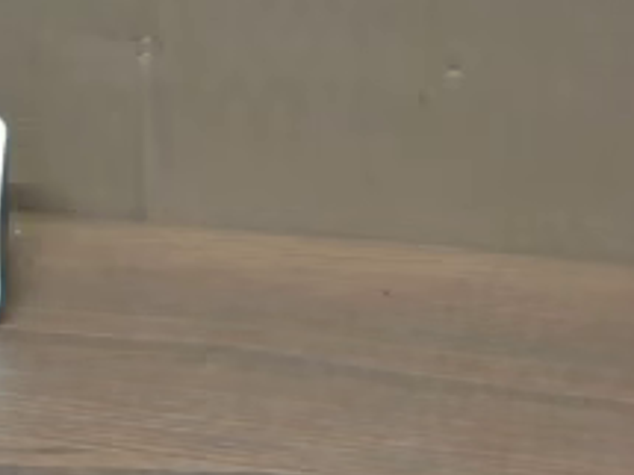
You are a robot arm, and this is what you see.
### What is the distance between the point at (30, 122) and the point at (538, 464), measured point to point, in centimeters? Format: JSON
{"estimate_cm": 39.3}

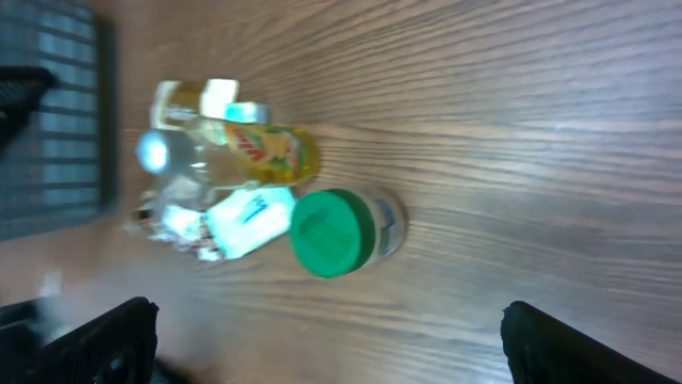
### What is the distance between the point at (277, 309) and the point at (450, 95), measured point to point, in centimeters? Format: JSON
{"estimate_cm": 29.4}

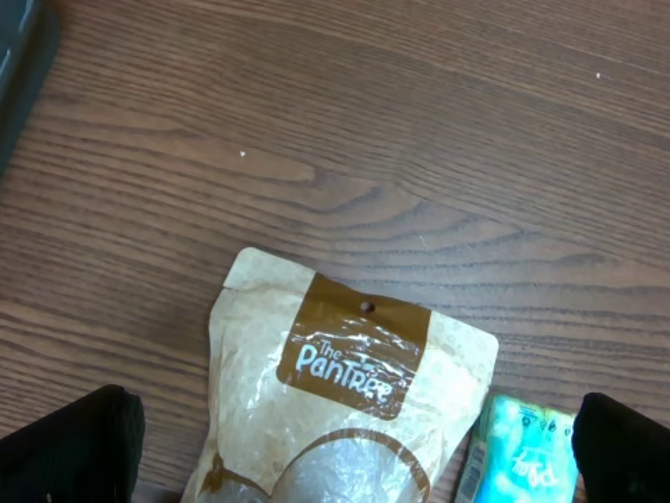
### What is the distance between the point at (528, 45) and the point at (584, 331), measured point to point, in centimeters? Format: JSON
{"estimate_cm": 19.0}

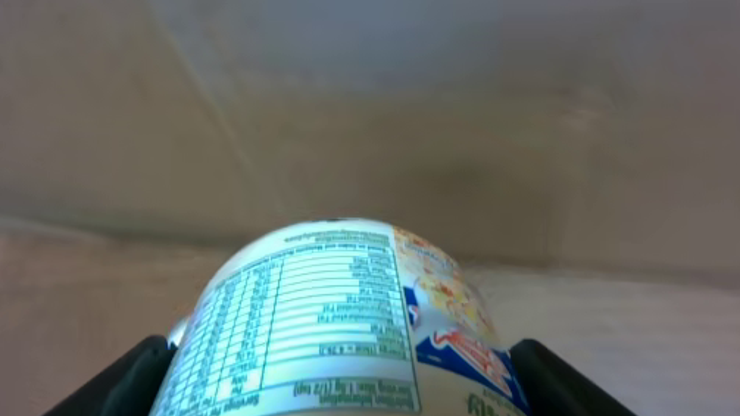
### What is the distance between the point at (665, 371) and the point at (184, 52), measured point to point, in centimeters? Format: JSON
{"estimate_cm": 24.2}

